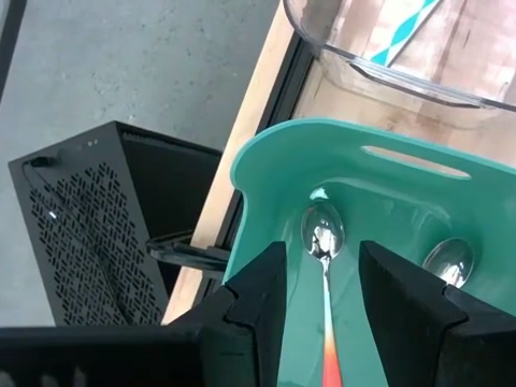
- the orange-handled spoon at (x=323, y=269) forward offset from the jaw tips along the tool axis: 0.15m
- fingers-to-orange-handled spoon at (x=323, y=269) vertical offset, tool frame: 0.10m down
